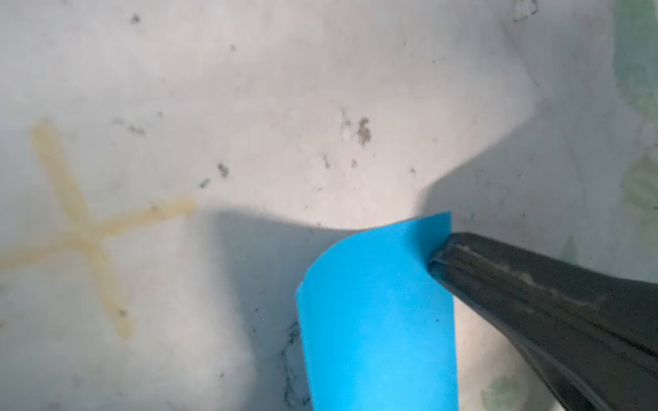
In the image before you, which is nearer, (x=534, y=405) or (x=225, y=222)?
(x=225, y=222)

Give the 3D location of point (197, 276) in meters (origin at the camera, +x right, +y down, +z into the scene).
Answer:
(-0.023, 0.012, 0.069)

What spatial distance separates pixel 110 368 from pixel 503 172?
10.1cm

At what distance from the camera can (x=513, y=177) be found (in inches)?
4.29

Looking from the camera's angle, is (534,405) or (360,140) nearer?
(360,140)

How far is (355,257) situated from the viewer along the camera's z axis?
84mm

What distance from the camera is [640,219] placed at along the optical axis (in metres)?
0.150

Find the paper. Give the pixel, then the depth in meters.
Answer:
(380, 373), 0.090 meters

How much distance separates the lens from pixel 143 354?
6.5 cm

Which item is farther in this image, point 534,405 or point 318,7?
point 534,405

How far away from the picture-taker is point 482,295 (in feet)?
0.268

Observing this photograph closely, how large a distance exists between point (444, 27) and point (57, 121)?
77mm

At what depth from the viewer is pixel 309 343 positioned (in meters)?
0.079

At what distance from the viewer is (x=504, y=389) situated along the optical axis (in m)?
0.116

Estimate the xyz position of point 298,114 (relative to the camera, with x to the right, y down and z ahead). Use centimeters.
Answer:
(-0.6, -1.5, 7.6)

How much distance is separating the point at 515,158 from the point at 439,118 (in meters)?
0.031

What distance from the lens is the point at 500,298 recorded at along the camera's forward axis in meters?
0.079

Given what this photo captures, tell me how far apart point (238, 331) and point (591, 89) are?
0.125m
